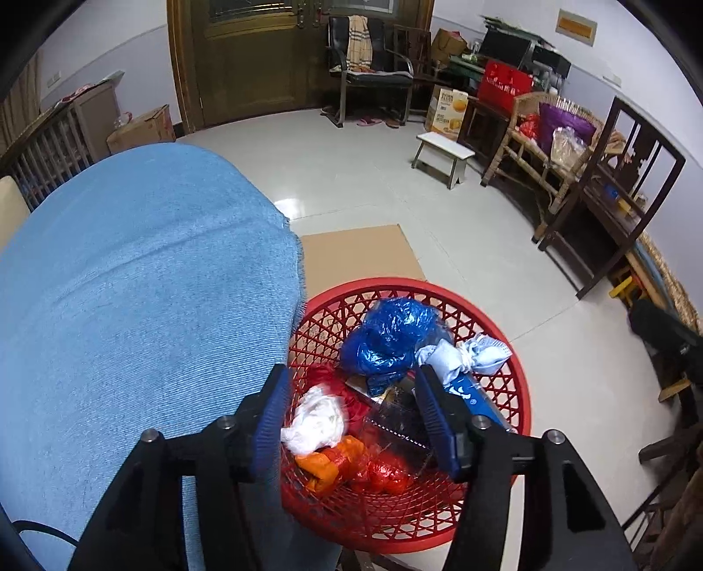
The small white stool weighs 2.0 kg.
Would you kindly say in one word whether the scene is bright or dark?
Bright
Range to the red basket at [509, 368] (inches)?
Close to 8.7 inches.
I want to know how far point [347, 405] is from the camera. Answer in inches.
It's about 10.0 inches away.
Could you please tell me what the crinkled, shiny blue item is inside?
A red basket
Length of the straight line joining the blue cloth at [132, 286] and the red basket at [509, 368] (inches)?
roughly 13.8 inches
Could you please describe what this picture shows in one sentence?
A robot gripper's view of a room, with a blue-covered surface beside a red basket of assorted items, and chairs, boxes and a door in the background.
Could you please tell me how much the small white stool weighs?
2.0 kg
